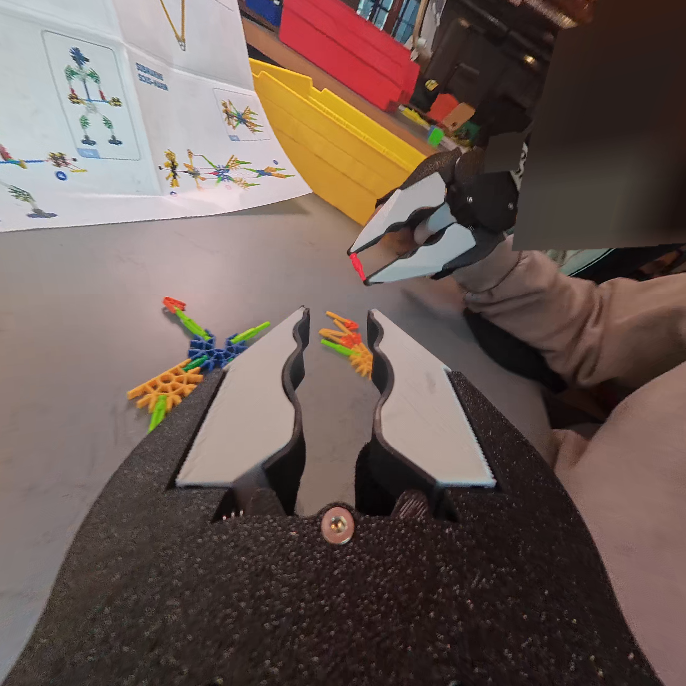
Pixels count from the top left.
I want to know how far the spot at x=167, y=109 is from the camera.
281mm
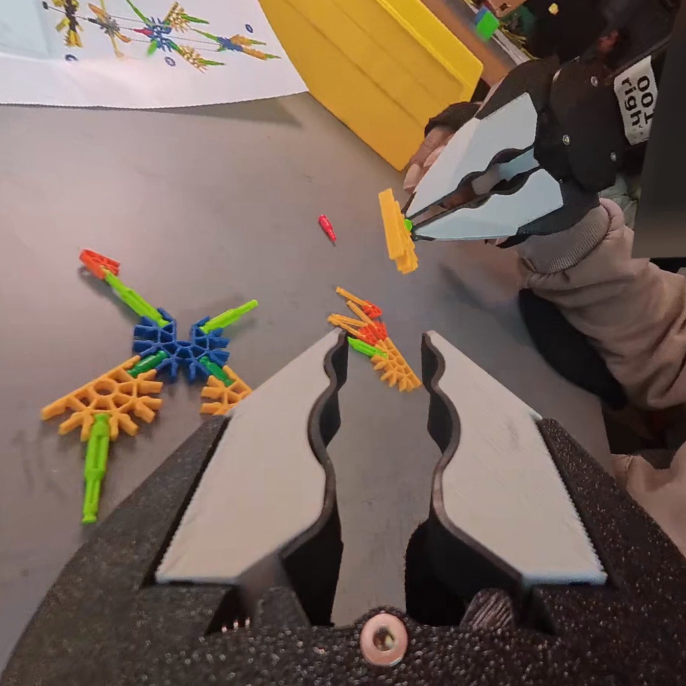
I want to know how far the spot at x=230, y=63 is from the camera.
346mm
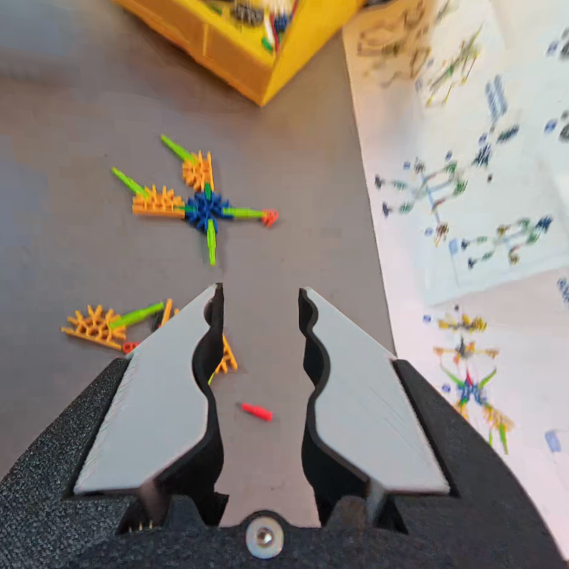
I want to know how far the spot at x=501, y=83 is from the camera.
302mm
